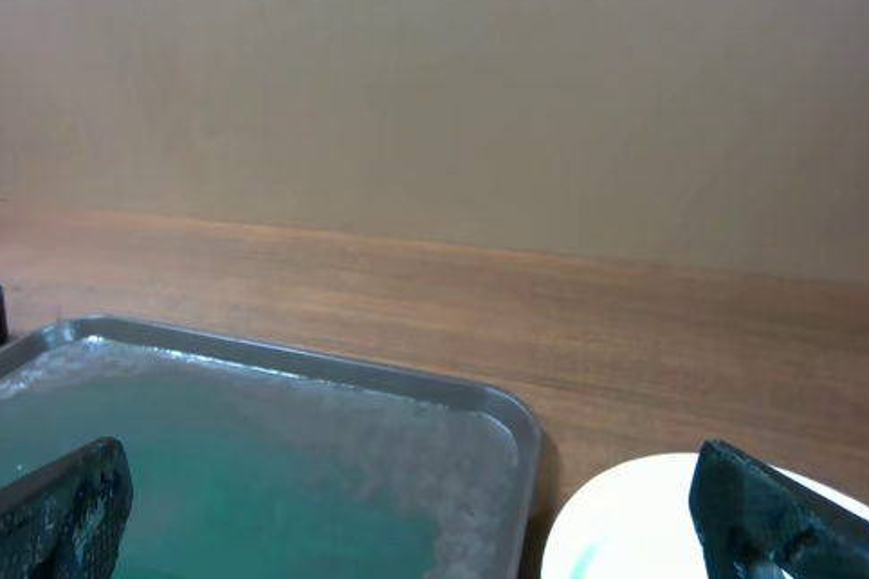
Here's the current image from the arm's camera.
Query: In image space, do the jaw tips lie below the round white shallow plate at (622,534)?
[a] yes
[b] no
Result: [b] no
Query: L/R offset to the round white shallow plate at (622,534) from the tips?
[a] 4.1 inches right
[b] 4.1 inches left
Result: [a] 4.1 inches right
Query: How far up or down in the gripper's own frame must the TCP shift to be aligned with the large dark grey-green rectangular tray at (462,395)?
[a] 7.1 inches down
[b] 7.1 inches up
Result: [a] 7.1 inches down
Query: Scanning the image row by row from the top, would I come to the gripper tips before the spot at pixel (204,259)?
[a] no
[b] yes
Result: [a] no
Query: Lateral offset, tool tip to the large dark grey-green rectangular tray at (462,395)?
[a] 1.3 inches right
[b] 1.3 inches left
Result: [a] 1.3 inches right
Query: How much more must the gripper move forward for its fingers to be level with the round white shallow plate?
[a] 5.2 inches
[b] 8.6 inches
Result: [a] 5.2 inches
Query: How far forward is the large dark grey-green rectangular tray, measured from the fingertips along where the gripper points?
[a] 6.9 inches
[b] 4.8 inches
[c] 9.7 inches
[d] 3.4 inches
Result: [c] 9.7 inches
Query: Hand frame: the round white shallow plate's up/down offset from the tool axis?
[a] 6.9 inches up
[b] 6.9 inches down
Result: [b] 6.9 inches down
